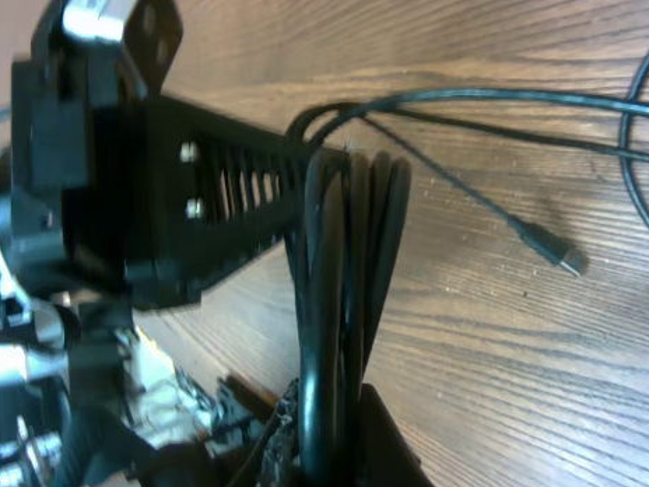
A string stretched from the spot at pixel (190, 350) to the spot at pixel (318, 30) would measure 0.513 m.
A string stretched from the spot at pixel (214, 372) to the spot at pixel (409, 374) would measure 0.374 m.
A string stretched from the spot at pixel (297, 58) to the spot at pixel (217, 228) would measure 0.338 m.
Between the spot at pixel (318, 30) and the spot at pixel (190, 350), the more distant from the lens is the spot at pixel (190, 350).
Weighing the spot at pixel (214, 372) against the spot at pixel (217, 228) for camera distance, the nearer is the spot at pixel (217, 228).
